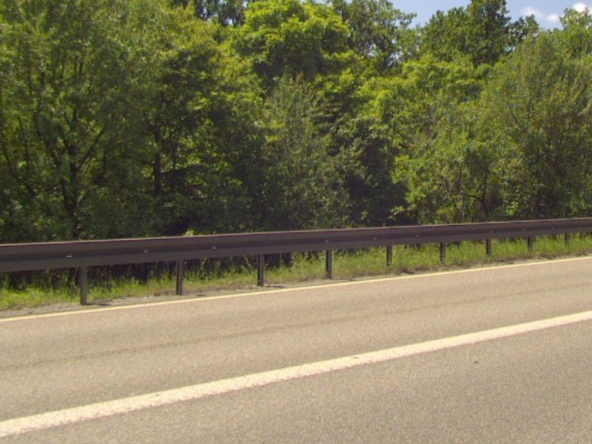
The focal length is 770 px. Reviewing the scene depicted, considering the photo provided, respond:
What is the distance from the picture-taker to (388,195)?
27.3m

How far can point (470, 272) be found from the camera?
1226 centimetres

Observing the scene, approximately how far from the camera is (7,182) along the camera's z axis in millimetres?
15467

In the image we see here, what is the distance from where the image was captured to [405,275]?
12.0 metres

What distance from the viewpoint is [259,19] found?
27.6 m

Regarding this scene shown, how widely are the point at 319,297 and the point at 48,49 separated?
290 inches

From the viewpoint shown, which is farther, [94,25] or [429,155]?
[429,155]

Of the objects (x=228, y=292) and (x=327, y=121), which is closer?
(x=228, y=292)

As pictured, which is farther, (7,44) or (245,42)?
(245,42)

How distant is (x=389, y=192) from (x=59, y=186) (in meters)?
12.3

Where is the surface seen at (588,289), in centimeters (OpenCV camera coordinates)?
(403, 90, 1034)

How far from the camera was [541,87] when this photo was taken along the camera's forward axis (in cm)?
2412

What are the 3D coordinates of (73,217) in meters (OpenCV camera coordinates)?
(-4.69, -0.10, 16.78)

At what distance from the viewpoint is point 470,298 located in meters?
9.66

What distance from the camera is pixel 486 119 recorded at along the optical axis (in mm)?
26774

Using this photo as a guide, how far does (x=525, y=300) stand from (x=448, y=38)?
146 feet

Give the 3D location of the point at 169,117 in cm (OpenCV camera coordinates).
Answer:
(-321, -257, 1989)

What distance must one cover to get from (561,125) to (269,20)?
10862mm

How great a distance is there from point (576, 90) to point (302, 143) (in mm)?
9100

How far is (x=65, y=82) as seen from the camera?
14887 mm

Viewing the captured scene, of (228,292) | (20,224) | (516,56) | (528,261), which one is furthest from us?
(516,56)

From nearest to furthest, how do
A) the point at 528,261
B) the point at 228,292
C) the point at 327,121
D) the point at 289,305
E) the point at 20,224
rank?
1. the point at 289,305
2. the point at 228,292
3. the point at 528,261
4. the point at 20,224
5. the point at 327,121

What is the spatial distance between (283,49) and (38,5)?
1257 centimetres
